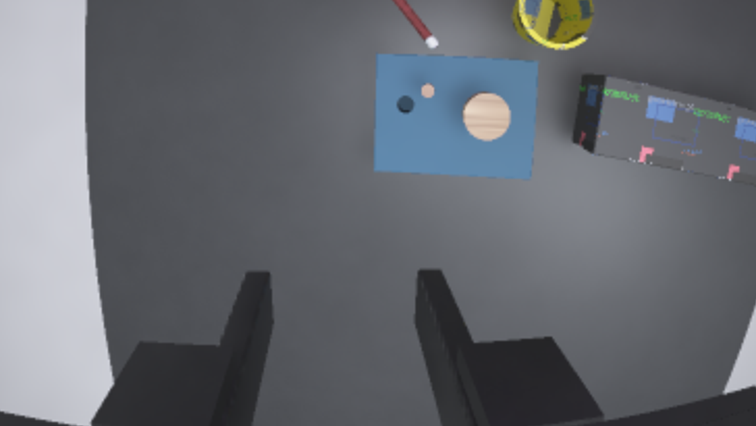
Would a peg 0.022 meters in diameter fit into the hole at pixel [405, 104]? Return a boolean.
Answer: false
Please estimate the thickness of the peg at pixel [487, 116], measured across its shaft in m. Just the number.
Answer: 0.031
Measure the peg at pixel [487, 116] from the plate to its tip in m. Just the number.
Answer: 0.021
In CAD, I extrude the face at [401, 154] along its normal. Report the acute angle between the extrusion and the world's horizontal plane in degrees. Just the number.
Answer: 90
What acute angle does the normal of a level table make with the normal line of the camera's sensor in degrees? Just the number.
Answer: 17
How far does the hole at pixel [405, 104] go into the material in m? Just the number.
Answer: 0.023
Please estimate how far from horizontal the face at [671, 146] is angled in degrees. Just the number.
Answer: 0
